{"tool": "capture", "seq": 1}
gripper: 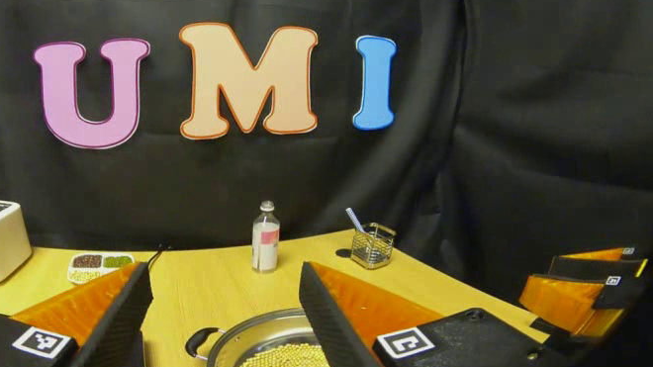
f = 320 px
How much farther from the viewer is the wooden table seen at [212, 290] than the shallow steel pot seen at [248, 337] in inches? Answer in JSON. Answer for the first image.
{"value_in": 7.5}
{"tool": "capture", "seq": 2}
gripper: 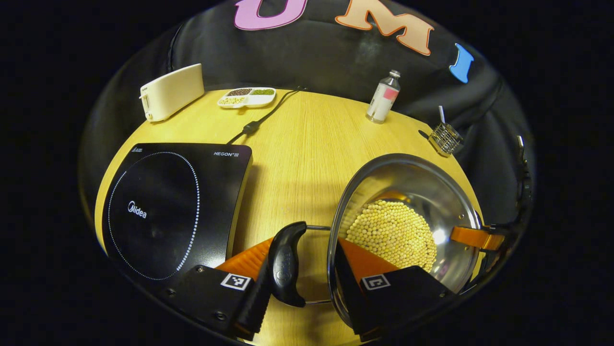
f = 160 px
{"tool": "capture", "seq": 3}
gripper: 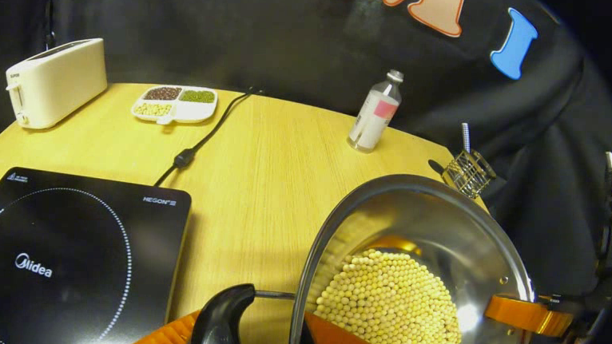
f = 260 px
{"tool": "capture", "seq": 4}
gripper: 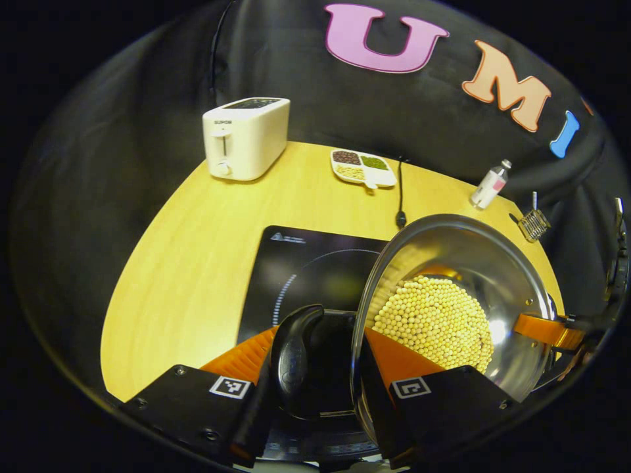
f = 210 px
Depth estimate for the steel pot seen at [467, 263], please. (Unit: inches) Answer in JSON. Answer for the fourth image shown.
{"value_in": 7.7}
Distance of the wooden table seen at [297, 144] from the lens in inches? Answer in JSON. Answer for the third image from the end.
{"value_in": 10.6}
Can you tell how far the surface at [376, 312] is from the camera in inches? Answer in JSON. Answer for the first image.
{"value_in": 4.7}
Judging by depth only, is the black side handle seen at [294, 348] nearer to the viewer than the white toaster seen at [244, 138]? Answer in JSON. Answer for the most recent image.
{"value": true}
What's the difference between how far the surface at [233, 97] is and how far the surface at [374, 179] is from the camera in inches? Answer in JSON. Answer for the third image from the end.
{"value_in": 7.2}
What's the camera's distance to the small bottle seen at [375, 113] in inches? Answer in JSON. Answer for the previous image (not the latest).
{"value_in": 17.7}
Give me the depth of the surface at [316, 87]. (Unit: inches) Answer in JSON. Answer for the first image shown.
{"value_in": 30.1}
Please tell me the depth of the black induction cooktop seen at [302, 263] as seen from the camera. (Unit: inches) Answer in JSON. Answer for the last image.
{"value_in": 9.5}
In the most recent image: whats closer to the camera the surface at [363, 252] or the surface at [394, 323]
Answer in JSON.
{"value": "surface at [394, 323]"}
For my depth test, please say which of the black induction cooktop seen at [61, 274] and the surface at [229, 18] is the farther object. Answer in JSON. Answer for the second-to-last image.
{"value": "surface at [229, 18]"}
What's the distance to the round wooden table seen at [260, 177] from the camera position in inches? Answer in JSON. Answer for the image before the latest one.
{"value_in": 13.9}
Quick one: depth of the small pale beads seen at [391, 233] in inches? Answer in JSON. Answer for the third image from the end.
{"value_in": 6.7}
